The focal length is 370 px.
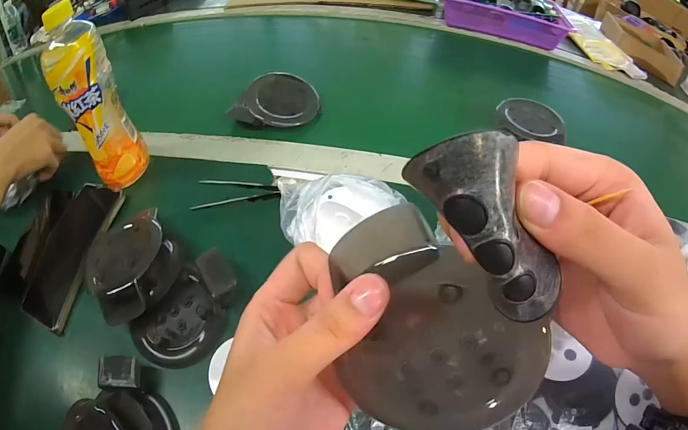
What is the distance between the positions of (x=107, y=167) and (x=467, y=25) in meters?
0.622

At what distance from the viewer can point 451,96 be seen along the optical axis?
0.756 m

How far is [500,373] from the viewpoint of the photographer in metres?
0.130

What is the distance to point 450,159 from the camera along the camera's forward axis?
80 mm

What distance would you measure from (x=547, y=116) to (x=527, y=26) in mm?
303

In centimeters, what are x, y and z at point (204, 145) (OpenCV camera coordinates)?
(-16.2, -8.0, 39.4)

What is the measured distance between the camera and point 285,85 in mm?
441

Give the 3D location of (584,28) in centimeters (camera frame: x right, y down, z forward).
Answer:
(55.0, -47.3, 65.7)

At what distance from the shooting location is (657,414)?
0.142m

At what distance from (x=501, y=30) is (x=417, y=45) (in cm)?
18.4

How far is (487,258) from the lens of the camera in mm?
88

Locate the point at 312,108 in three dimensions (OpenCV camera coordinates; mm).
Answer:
(-42, -130, 435)

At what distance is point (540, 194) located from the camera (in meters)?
0.095

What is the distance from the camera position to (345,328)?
0.124m

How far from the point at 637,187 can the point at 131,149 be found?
41.7cm

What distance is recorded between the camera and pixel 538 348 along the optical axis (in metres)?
0.125
